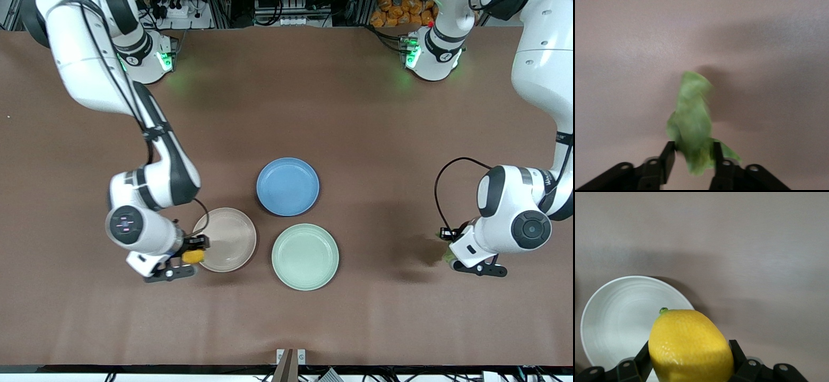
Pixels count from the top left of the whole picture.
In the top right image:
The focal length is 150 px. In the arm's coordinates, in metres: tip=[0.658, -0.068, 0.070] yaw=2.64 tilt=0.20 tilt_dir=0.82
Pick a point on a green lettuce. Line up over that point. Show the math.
Green lettuce: at (692, 123)
Spot straight below the gripper: (693, 154)
Offset right in the picture ≈ 0.001 m
Offset up in the picture ≈ 0.038 m
Picture right, in the arm's axes = (cos(yaw), sin(yaw)) = (cos(2.64), sin(2.64)) = (-0.877, 0.481)
Picture up, in the arm's axes = (-sin(yaw), cos(yaw)) = (-0.481, -0.877)
Move = offset right × picture right + offset up × picture up = 0.001 × (-0.877, 0.481) + 0.038 × (-0.481, -0.877) = (-0.019, -0.033) m
Target = tip + move = (0.658, -0.068) + (-0.019, -0.033) = (0.639, -0.101) m
Distance to move = √((-0.019)² + (-0.033)²) = 0.038 m
Already lined up (within 0.02 m)? 0.038 ≥ 0.02, so no
